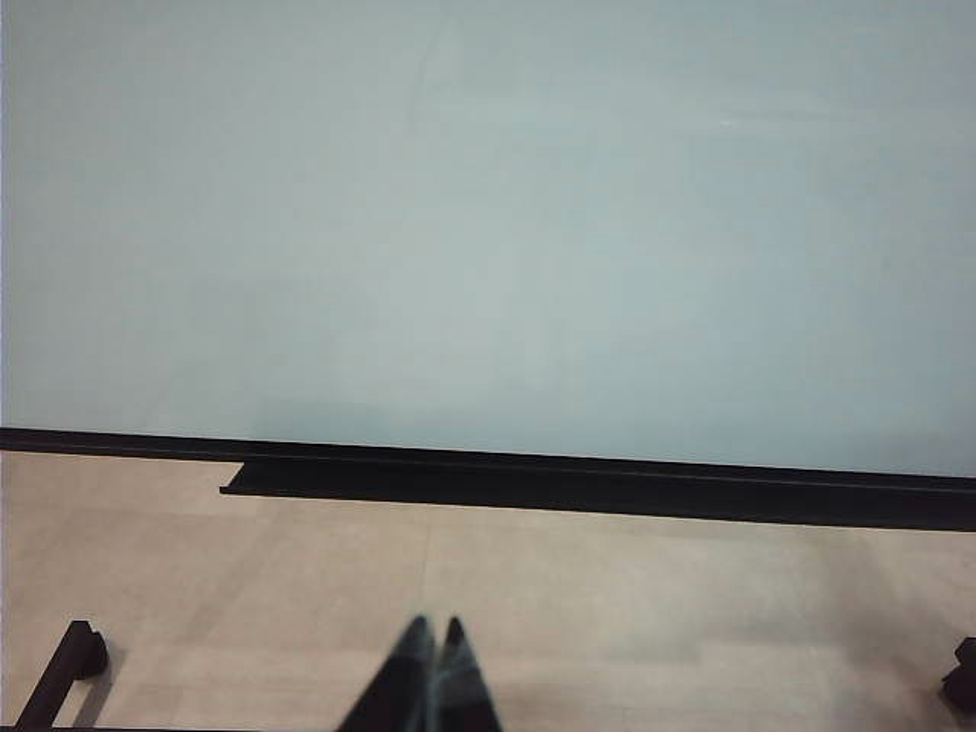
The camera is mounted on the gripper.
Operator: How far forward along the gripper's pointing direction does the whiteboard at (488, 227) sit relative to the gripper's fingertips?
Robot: 40.9 centimetres
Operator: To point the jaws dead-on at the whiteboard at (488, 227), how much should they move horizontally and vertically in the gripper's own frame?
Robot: left by 0.3 centimetres, down by 7.0 centimetres
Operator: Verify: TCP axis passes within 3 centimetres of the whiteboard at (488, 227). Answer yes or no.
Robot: no
